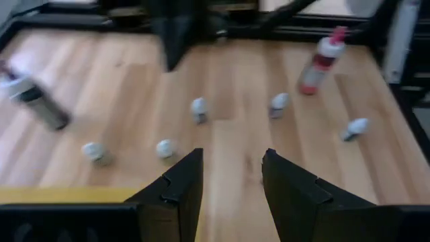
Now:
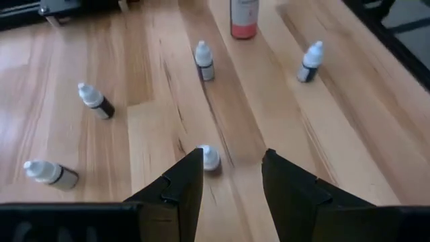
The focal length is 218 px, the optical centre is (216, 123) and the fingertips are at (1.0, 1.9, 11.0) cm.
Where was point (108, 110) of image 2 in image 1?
[202, 119]
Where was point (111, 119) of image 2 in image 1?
[202, 126]
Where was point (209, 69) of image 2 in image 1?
[280, 111]
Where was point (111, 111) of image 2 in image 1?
[204, 120]
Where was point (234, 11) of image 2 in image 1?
[308, 75]
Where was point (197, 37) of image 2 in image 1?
[272, 83]
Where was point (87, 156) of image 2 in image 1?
[182, 147]
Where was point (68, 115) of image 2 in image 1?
[172, 112]
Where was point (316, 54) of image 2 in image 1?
[360, 126]
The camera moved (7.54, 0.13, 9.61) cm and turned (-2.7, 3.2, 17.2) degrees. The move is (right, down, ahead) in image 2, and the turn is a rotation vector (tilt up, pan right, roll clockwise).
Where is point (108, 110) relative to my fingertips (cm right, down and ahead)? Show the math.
Match in image 1: (202, 119)
Lens distortion: small
Corrected for the turn = (202, 119) rotated by (2.7, -3.2, -17.2) degrees = (188, 115)
Parallax in x = 188 - 108 = 80 px
Pixels from centre = 188 - 216 = -28 px
Depth = (focal length * move right - pixels from centre * move ahead) / parallax = (218 * 7.54 - (-28) * 9.61) / 80 = (1643.72 - (-269.08)) / 80 = 1912.8 / 80 = 23.9 cm
Right of the camera ≈ -12.0 cm
Down from the camera ≈ -1.4 cm
From the fingertips = (right, down, depth) - fingertips = (-12.0, -1.4, 23.9) - (1.0, 1.9, 11.0) = (-13.0, -3.3, 12.9) cm
Is that point where the fingertips would close? no
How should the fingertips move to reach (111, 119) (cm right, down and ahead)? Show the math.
Match in image 1: (202, 126)
Lens distortion: small
Corrected for the turn = (202, 126) rotated by (2.7, -3.2, -17.2) degrees = (190, 122)
Parallax in x = 190 - 111 = 79 px
Pixels from centre = 190 - 216 = -26 px
Depth = (focal length * move right - pixels from centre * move ahead) / parallax = (218 * 7.54 - (-26) * 9.61) / 79 = (1643.72 - (-249.86)) / 79 = 1893.58 / 79 = 24.0 cm
Right of the camera = (x - centre x) * depth / focal length = (111 - 216) * 24.0 / 218 = -11.6 cm
Down from the camera = (y - centre y) * depth / focal length = (119 - 123) * 24.0 / 218 = -0.4 cm
From the fingertips = (right, down, depth) - fingertips = (-11.6, -0.4, 24.0) - (1.0, 1.9, 11.0) = (-12.6, -2.3, 13.0) cm
Is that point where the fingertips would close? no
